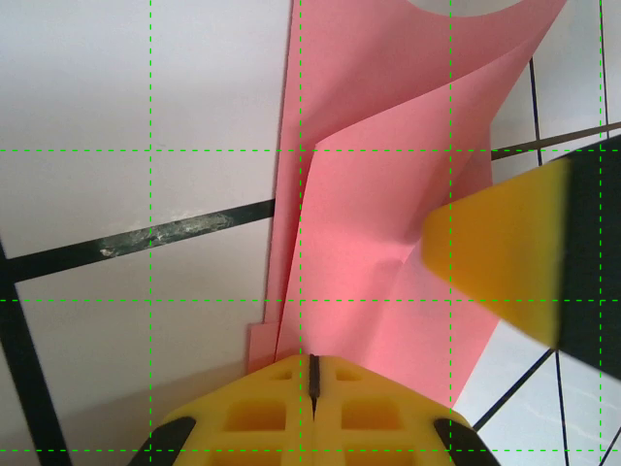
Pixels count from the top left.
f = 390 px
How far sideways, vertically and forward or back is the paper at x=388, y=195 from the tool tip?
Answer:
The paper at x=388, y=195 is 21 millimeters right, 34 millimeters up and 35 millimeters forward.
